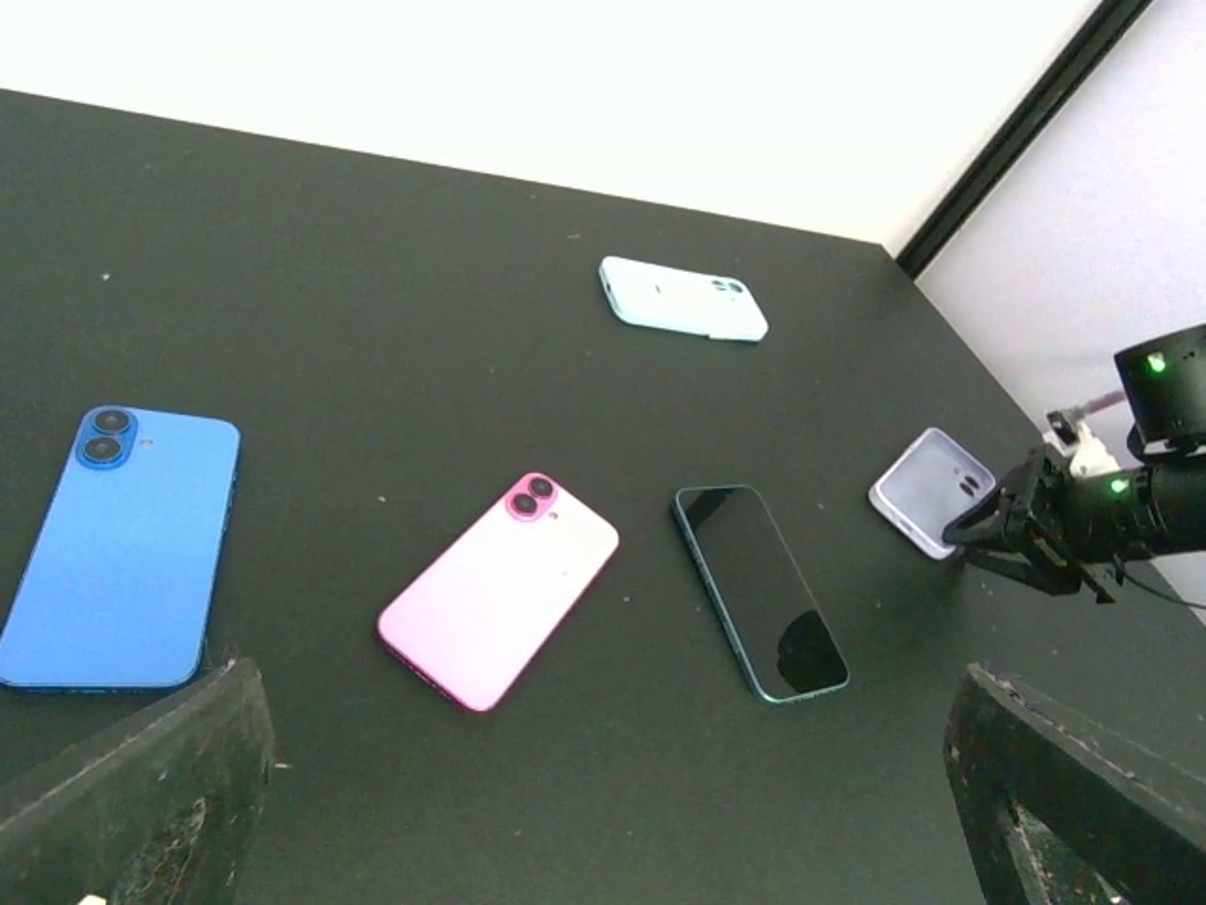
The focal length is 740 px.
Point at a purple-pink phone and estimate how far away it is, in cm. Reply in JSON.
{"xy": [475, 617], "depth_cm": 36.8}
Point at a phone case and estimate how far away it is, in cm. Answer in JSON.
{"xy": [935, 481], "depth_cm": 62.6}
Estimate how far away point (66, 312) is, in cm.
39.8
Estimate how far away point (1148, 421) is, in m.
0.427
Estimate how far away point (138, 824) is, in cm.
7.1
